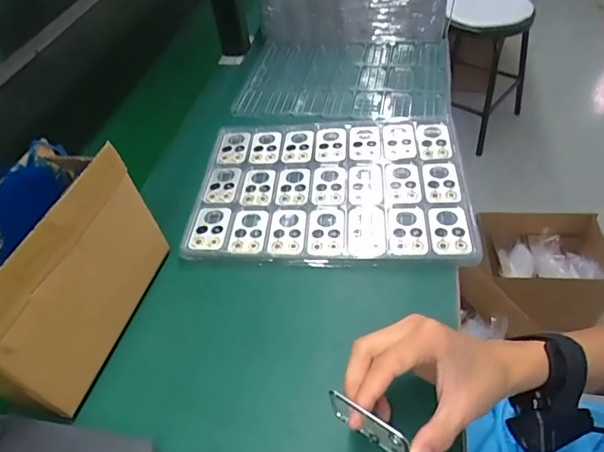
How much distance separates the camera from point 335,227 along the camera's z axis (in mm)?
502

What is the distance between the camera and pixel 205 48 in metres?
0.82

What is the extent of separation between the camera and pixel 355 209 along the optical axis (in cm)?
51.6

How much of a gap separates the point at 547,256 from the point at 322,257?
3.192ft

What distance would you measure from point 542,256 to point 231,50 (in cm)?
95.6

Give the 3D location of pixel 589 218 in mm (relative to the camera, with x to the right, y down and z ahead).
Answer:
(770, -21, 1217)

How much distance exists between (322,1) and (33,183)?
20.97 inches

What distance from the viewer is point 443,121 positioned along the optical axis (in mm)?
598

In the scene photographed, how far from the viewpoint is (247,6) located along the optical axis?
775 mm

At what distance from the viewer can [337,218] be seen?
1.686 ft

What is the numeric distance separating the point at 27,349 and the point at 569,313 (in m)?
1.22

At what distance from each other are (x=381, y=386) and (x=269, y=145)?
380 mm

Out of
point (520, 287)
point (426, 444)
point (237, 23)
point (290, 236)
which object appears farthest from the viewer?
point (520, 287)

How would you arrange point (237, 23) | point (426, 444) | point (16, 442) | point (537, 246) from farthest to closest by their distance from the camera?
point (537, 246)
point (237, 23)
point (16, 442)
point (426, 444)

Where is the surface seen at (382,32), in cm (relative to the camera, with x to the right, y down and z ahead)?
(13.7, -33.0, 77.2)

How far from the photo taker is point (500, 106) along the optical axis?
2.04 metres

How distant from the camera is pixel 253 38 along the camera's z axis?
82.1 cm

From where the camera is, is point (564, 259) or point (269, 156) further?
point (564, 259)

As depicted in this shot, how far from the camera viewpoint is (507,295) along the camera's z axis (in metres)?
1.11

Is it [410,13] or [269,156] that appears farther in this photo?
[410,13]

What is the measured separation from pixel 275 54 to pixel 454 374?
26.65 inches

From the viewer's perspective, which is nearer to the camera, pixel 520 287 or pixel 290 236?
pixel 290 236

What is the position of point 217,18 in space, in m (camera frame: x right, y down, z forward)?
(-0.141, -0.345, 0.754)
